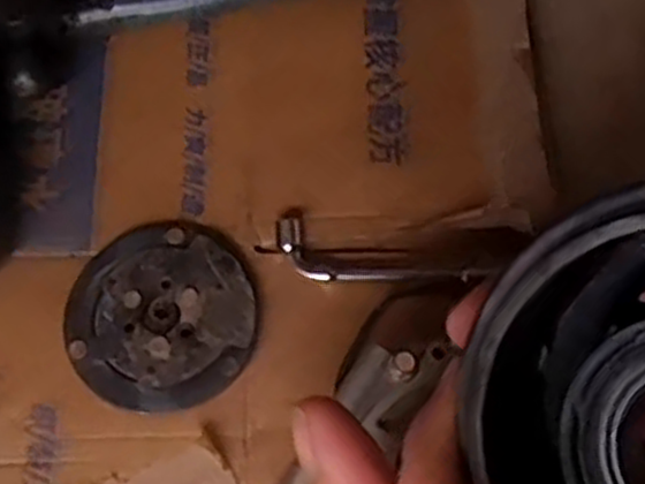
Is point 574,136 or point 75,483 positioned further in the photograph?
point 574,136

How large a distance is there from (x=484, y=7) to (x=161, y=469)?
330 mm

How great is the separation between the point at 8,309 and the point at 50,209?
0.204ft

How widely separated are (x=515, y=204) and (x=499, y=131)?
0.048 metres

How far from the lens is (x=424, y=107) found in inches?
20.88

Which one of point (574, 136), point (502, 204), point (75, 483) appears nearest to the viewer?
point (75, 483)

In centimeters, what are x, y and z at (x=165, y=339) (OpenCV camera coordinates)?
(-8.2, 5.1, 46.8)

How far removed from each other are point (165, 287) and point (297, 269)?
7.2cm

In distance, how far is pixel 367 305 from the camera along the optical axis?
0.486m

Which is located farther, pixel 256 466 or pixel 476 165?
pixel 476 165

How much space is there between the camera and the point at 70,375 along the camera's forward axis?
0.475 meters

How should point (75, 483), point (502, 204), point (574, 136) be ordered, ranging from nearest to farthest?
1. point (75, 483)
2. point (502, 204)
3. point (574, 136)

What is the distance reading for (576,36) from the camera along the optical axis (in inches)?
22.41

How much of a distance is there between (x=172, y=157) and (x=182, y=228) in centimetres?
5.3

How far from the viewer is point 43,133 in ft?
1.721

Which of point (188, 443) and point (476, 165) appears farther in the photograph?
point (476, 165)

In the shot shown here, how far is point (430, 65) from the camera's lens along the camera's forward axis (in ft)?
1.770

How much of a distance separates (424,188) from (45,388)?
0.235 meters

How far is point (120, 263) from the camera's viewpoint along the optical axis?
48.6 cm

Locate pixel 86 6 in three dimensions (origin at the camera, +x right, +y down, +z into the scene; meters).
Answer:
(-0.135, -0.135, 0.515)

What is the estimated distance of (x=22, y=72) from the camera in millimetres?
508

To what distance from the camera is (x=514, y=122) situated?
1.738 feet

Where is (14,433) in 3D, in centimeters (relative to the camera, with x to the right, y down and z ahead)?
(-16.0, 10.0, 46.5)
